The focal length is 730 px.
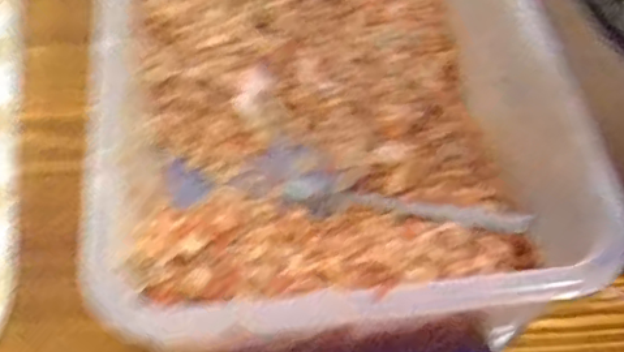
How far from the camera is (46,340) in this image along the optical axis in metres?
0.458

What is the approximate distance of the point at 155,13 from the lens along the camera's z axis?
1.720 ft

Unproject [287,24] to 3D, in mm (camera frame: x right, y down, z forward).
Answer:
(-19, -114, 548)

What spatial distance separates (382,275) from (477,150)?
0.420ft

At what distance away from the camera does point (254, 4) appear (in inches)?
21.38

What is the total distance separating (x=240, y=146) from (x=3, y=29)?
0.806 feet

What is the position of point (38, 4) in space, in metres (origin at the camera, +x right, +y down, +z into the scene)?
(-0.236, -0.148, 0.622)

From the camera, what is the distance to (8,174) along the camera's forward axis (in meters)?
0.529

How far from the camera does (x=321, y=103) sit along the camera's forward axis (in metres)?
0.553

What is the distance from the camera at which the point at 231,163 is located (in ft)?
1.759

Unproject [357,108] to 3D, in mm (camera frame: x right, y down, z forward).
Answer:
(33, -50, 543)

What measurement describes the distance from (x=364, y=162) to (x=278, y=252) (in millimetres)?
135

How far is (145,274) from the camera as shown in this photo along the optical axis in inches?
16.54

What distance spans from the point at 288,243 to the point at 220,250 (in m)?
0.040

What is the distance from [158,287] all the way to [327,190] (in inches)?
6.10

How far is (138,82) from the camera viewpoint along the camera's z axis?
529 millimetres

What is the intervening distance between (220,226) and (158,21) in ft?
0.594

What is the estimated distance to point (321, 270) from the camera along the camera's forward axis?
41.1cm
